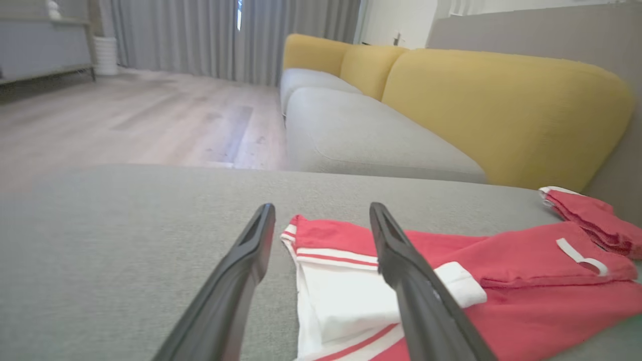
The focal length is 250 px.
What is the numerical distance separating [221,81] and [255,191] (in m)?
3.29

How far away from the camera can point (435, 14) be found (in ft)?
5.19

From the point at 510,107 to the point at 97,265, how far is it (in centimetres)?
97.3

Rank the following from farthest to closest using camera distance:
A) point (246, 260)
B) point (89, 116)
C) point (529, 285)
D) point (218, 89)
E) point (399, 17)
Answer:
point (218, 89)
point (399, 17)
point (89, 116)
point (529, 285)
point (246, 260)

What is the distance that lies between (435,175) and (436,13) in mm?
1521

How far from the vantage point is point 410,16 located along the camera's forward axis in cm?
188.5

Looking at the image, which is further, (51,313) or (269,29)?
(269,29)

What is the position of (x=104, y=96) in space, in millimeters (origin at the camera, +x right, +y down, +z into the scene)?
(-1678, -736, 1822)

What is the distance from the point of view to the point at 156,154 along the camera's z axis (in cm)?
117.2

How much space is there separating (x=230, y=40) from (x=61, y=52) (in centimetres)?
177.6

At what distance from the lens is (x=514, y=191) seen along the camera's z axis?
510 millimetres

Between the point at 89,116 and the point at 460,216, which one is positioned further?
the point at 89,116

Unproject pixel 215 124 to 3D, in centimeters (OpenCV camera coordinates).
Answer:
(-72.0, -46.0, 167.2)

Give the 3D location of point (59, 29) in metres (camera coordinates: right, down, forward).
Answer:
(-1.955, -1.213, 1.683)

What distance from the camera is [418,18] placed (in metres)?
1.77

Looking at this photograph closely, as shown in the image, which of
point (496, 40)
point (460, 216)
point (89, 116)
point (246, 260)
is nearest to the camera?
point (246, 260)

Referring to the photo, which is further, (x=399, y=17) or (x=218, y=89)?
(x=218, y=89)

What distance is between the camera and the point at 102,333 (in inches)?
6.27

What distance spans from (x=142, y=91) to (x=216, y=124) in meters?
1.06

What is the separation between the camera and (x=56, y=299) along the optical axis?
172 mm

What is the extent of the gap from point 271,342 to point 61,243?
0.724 feet

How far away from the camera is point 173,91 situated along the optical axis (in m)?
2.28

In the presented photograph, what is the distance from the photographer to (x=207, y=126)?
161.1 centimetres
